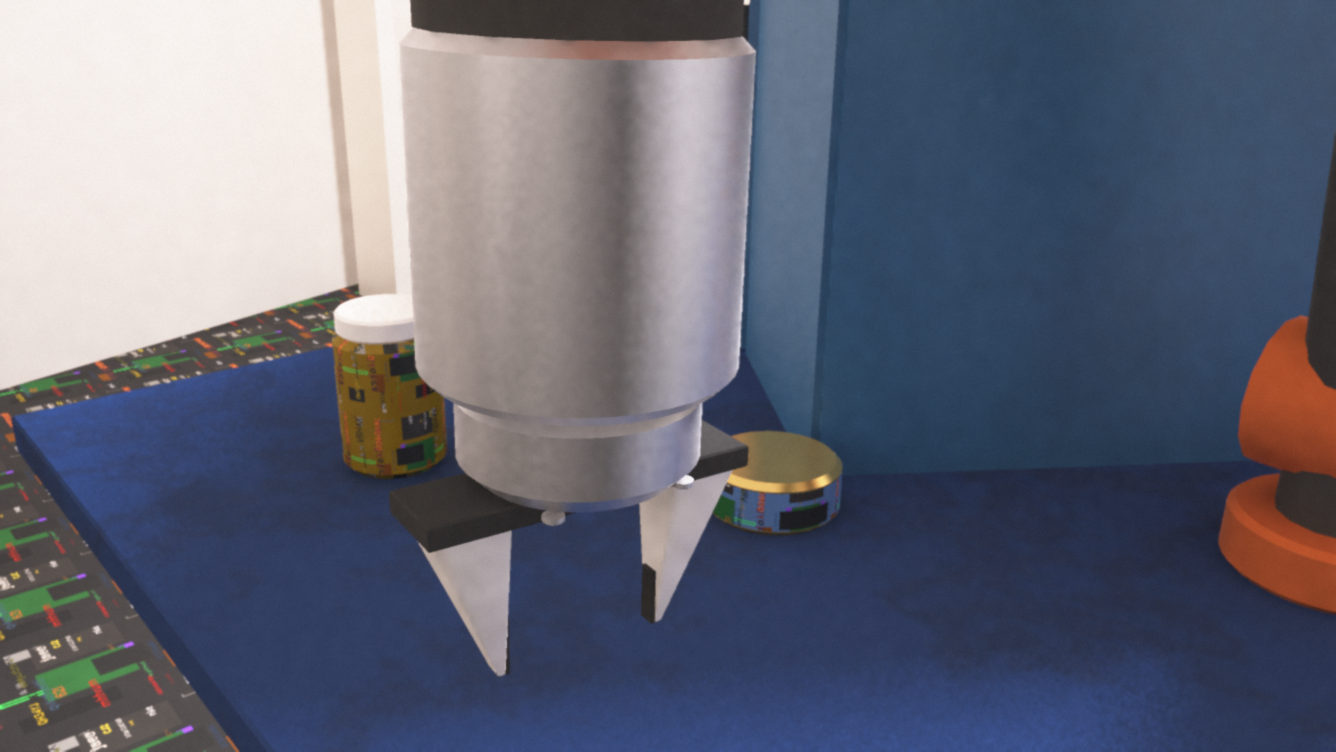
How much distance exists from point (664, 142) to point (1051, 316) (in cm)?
57.8

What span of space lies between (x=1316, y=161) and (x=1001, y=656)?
1.302 ft

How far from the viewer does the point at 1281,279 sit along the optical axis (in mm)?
738

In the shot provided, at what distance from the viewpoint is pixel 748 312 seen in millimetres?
958

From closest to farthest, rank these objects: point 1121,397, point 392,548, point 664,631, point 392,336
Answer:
point 664,631, point 392,548, point 392,336, point 1121,397

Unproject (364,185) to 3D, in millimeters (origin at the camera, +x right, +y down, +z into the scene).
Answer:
(-999, -626, 3686)

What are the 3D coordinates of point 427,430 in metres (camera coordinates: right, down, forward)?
(-0.158, 0.036, 0.734)

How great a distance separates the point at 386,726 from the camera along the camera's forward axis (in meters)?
0.51

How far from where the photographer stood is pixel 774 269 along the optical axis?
0.85 m

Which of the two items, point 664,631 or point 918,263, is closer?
point 664,631

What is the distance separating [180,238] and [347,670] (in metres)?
3.20

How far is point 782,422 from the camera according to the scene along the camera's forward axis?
32.83 inches

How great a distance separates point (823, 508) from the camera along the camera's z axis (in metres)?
0.68

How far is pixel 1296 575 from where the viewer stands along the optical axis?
0.60m

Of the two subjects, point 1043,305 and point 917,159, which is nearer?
point 917,159

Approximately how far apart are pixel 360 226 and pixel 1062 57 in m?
3.37

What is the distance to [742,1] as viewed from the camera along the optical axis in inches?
8.71
